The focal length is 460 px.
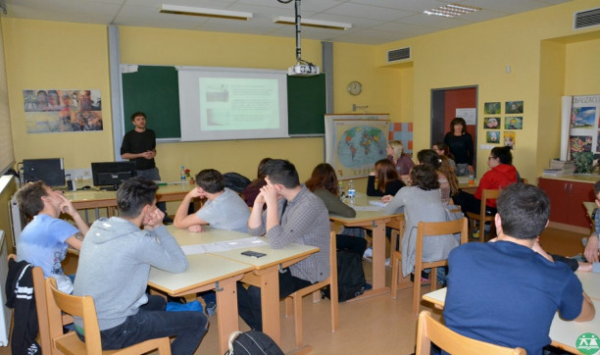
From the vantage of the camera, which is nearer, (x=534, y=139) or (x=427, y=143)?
(x=534, y=139)

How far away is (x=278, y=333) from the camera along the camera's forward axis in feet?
9.95

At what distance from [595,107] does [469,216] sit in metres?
2.62

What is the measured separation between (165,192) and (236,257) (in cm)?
308

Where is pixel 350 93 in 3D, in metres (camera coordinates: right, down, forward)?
(0.99, -1.66, 9.09)

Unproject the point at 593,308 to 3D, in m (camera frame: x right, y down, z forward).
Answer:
(1.25, 0.56, 1.97)

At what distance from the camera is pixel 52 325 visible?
2.59 m

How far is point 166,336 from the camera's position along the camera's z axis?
2.52 meters

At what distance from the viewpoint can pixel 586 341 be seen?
1814mm

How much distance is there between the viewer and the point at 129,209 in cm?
248

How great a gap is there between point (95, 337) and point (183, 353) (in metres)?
0.62

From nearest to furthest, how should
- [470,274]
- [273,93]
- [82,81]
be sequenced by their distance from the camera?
[470,274], [82,81], [273,93]

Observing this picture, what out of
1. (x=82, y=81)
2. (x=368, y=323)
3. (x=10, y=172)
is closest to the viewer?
(x=368, y=323)

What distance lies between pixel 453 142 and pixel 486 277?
20.2 ft

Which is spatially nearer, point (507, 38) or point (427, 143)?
point (507, 38)

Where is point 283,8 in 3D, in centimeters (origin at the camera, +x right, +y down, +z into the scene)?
(-22, -227, 617)

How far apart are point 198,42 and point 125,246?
5.86 m

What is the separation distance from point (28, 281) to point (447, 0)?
5.58 metres

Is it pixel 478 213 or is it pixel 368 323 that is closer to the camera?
pixel 368 323

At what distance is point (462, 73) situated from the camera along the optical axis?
302 inches

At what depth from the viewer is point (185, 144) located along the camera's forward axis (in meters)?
7.59

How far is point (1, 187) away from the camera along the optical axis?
4320mm

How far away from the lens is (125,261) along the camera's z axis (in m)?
2.28
